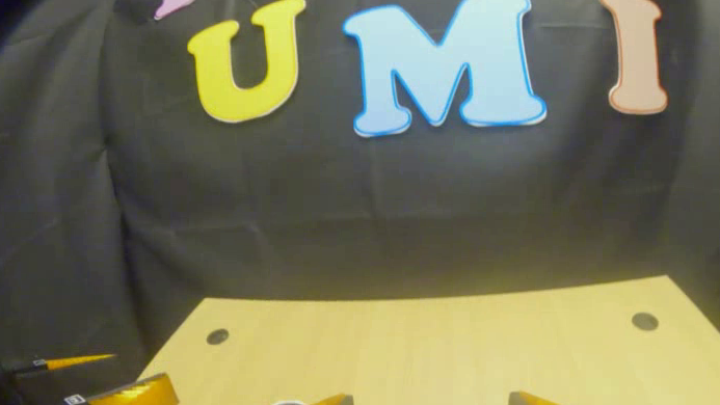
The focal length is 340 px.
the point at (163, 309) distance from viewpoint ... 0.85 metres.
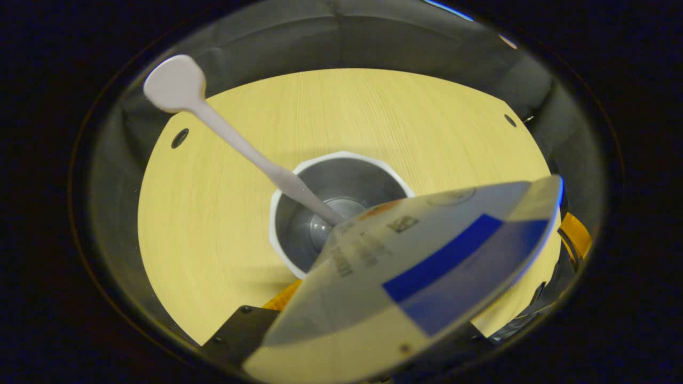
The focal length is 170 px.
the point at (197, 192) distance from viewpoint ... 0.20 metres.
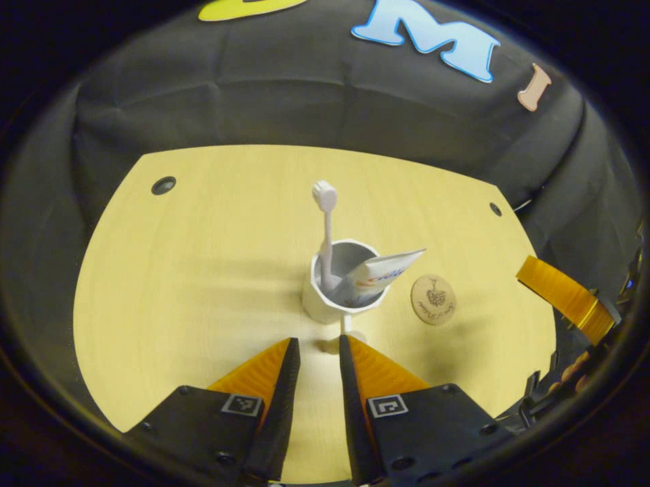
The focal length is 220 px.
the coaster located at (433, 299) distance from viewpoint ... 0.32 metres.
